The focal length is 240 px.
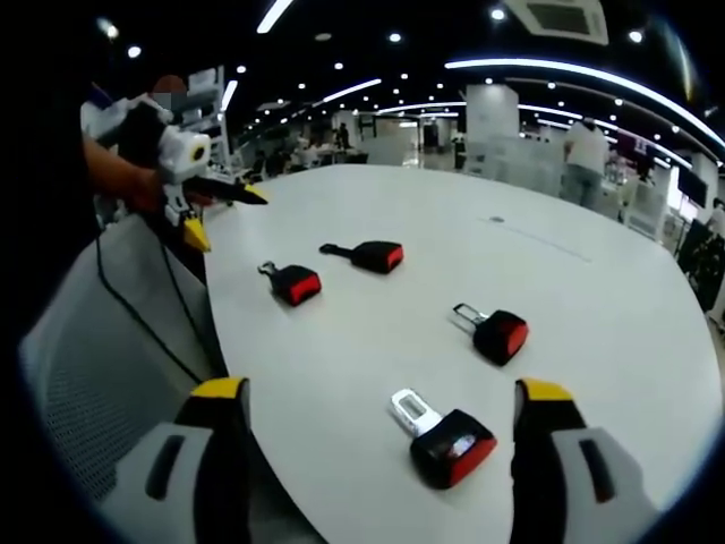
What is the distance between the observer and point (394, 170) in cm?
126.9

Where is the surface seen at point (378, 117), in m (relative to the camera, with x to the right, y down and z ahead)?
(0.239, -4.047, 5.065)

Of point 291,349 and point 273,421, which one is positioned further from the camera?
point 291,349

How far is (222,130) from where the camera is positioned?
150.9cm

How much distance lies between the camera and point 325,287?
1.086 feet

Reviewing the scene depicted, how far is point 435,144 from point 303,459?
6.152 m

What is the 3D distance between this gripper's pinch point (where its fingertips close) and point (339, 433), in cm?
7.4

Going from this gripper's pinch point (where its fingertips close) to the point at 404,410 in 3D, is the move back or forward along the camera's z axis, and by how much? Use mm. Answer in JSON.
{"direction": "forward", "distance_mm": 45}

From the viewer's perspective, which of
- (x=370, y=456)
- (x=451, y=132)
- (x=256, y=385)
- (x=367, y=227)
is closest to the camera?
(x=370, y=456)

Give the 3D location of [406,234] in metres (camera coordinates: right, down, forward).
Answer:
(0.073, -0.088, 0.469)

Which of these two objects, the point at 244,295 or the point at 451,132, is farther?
the point at 451,132

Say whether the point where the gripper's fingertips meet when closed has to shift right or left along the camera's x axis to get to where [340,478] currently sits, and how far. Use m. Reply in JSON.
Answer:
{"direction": "left", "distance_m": 0.025}

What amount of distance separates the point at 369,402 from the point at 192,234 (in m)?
0.259

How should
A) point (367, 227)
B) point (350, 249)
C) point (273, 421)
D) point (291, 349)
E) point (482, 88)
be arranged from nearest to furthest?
point (273, 421), point (291, 349), point (350, 249), point (367, 227), point (482, 88)

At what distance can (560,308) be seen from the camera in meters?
0.248

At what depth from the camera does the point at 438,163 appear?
4951 millimetres

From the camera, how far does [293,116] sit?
4887mm

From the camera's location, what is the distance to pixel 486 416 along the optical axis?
156 mm

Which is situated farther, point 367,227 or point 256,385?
point 367,227

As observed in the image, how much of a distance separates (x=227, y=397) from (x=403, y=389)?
0.152m

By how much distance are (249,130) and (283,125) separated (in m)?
0.897

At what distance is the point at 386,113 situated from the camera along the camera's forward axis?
5019mm

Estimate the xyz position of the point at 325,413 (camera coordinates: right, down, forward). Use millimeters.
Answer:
(-36, 113, 175)

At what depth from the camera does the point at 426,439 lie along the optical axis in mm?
128

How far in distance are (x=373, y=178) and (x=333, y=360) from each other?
1005 mm

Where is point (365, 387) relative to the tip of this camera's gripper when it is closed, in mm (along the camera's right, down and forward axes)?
(-8, 34, 71)

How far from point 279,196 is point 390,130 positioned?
216.00 inches
